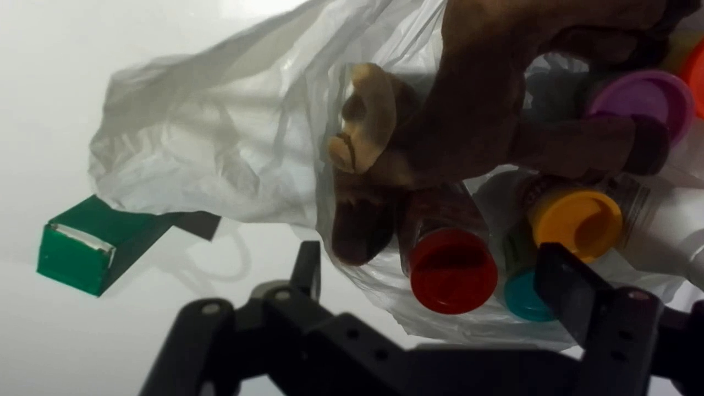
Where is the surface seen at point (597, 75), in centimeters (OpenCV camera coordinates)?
(15.1, -7.8, 25.3)

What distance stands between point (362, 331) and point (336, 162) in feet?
0.503

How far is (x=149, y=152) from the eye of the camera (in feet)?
0.518

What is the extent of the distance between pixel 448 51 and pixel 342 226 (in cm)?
12.0

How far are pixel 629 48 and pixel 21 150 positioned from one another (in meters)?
0.419

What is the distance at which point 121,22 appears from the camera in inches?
10.31

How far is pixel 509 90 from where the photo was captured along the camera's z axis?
215mm

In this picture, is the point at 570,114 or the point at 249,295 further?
the point at 249,295

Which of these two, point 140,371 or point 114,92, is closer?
point 114,92

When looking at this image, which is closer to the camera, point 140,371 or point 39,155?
point 39,155

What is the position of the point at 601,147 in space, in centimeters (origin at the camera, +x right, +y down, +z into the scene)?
(12.6, -2.7, 20.6)

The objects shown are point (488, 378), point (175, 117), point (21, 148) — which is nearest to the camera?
point (488, 378)

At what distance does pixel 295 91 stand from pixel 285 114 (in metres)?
0.011

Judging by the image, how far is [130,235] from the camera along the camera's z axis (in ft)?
0.698

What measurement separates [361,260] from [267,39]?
14.3 cm

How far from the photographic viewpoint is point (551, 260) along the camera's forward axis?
147mm

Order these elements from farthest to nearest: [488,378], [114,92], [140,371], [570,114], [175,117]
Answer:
[140,371]
[570,114]
[175,117]
[114,92]
[488,378]

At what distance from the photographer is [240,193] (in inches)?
7.50

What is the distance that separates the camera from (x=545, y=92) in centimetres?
26.1

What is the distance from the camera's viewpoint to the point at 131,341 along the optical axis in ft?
1.255

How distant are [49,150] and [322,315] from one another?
0.305m

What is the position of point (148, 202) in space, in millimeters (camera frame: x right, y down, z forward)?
(-87, 1, 170)

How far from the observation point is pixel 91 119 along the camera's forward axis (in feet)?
0.955
